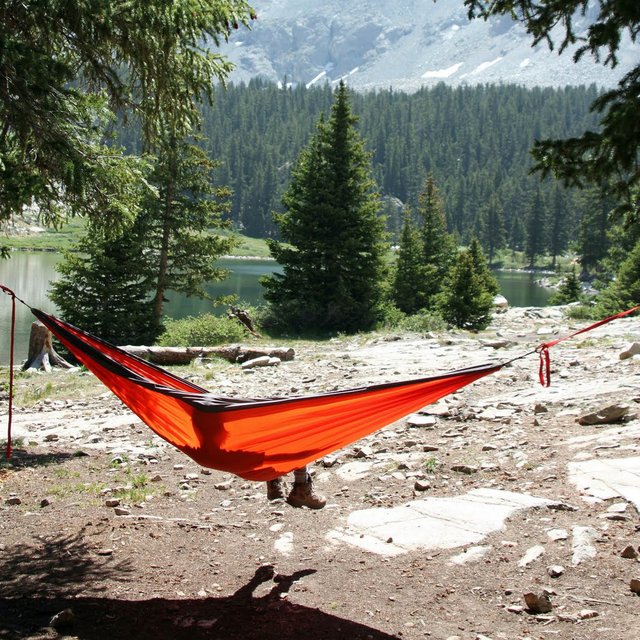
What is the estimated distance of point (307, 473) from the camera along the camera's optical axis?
4.79m

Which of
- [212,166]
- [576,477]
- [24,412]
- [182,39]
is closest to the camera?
[576,477]

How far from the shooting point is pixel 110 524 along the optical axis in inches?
203

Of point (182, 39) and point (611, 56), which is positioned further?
point (182, 39)

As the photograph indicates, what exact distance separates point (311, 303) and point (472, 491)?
17.6m

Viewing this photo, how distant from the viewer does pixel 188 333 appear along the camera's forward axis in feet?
59.8

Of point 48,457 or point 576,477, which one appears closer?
point 576,477

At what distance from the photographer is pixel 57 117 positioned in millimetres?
6453

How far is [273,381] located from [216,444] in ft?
23.1

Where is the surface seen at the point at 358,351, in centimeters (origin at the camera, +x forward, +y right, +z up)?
(1433, 76, -63)

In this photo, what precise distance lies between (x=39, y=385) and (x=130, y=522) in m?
7.16

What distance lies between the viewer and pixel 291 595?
158 inches

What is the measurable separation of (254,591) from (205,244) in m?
18.6

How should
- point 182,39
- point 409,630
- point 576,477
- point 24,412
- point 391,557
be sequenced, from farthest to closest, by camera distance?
point 24,412
point 182,39
point 576,477
point 391,557
point 409,630

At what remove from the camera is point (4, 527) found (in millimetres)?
5082

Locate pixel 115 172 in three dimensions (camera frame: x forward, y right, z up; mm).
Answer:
(7008, -1986, 1433)

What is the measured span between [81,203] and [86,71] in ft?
4.32

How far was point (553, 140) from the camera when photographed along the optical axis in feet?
17.7

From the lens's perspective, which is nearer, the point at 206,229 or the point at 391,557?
the point at 391,557

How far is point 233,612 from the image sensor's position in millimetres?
3855

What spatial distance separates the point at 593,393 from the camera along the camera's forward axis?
7.96 meters

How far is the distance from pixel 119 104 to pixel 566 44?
432cm

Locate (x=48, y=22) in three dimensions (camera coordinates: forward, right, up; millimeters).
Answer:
(6379, -2400, 2630)
